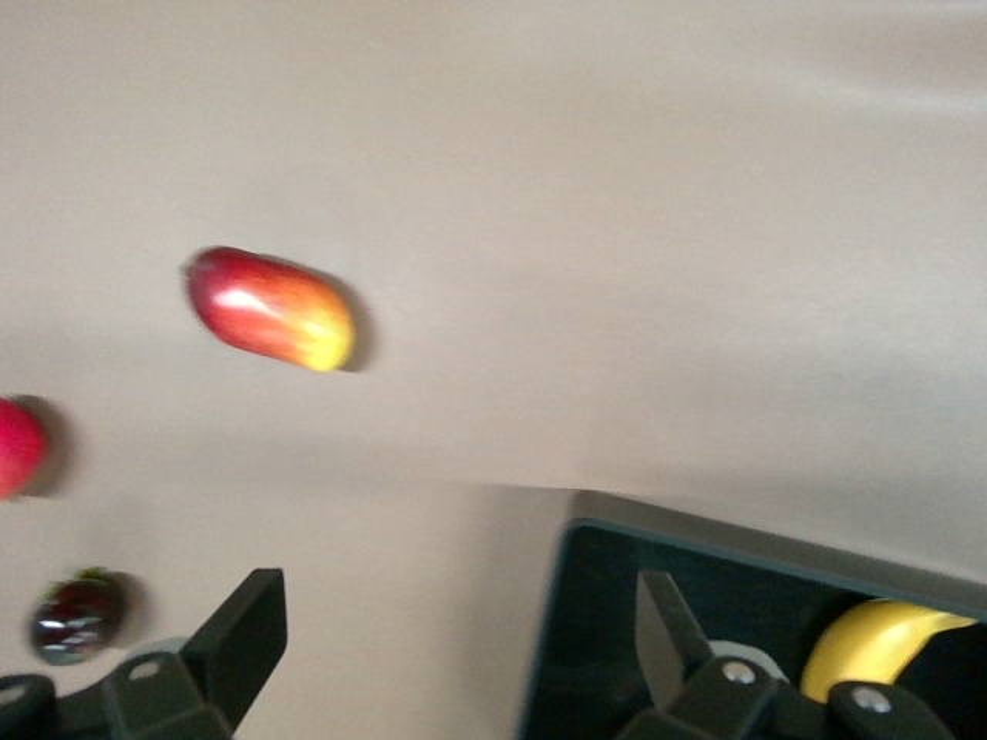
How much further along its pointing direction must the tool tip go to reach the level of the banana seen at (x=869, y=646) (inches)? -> about 7.6 in
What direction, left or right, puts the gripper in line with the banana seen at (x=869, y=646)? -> right
